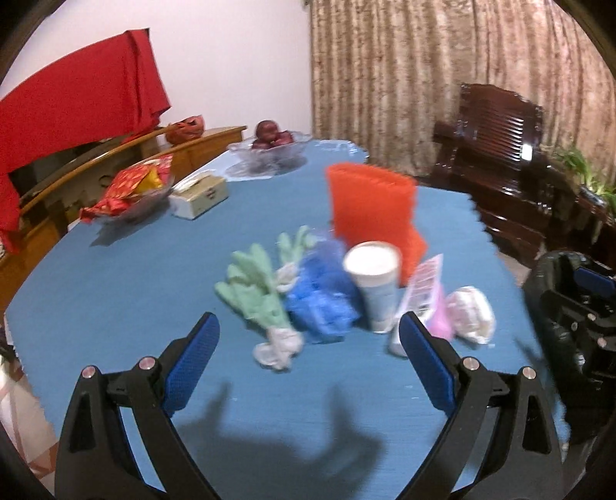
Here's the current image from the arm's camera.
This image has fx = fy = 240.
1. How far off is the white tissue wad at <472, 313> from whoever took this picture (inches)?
7.4in
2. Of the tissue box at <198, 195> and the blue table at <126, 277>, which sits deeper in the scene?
The tissue box
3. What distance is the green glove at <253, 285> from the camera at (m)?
0.255m
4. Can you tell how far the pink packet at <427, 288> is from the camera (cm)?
24.0cm
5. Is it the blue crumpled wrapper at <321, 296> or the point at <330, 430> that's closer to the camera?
The point at <330, 430>
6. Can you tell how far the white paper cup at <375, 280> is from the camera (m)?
0.200m
